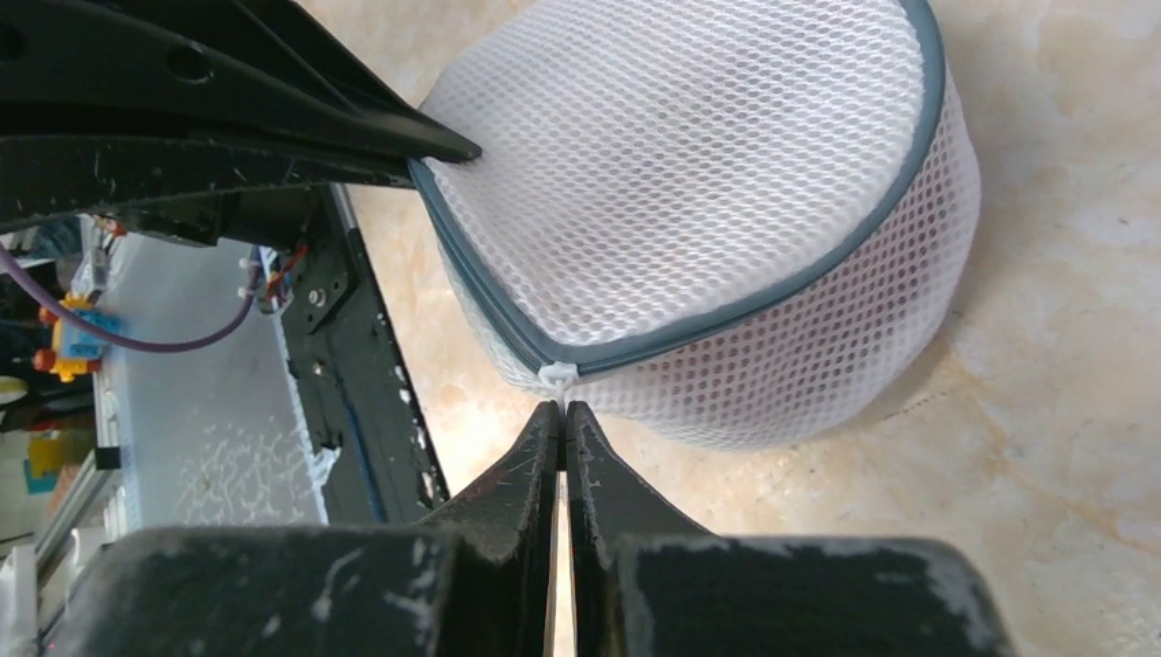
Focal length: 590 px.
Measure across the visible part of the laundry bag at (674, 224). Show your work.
Actual size ≈ 15.8 cm
Opposite edges: (434, 224), (974, 224)
Size in pixels = 974 − 434 = 540 px
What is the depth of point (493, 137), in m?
0.182
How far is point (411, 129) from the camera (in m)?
0.173
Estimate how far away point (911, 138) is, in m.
0.147
